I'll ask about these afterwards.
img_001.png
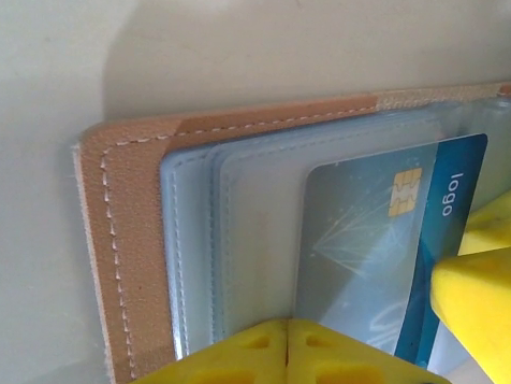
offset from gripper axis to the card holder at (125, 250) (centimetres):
left: 2.7 and up: 3.2
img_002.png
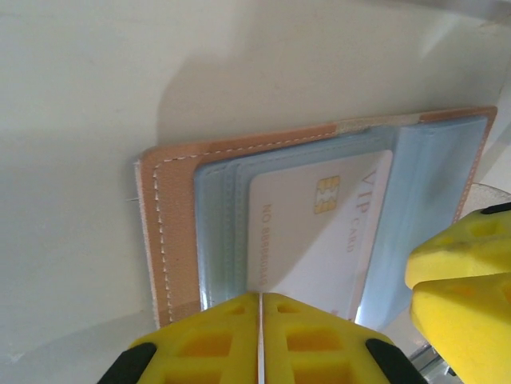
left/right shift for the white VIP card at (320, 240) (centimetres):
right: 1.9
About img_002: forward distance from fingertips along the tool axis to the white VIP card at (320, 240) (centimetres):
1.5
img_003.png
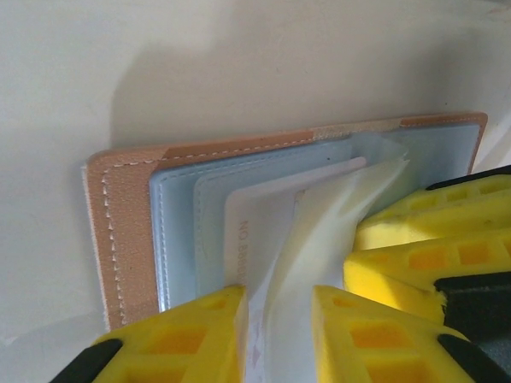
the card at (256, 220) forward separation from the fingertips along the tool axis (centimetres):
1.1
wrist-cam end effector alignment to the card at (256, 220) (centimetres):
left: 0.6 and up: 1.9
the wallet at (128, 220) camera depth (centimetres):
7.8
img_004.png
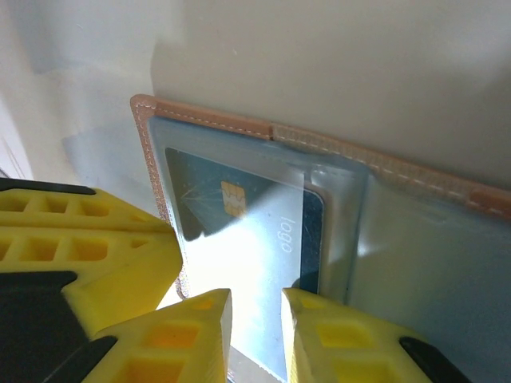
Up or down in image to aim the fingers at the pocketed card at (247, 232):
up
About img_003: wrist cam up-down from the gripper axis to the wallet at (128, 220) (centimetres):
up: 2.9
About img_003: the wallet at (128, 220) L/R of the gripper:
left
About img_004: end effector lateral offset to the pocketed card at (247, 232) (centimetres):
left: 0.3
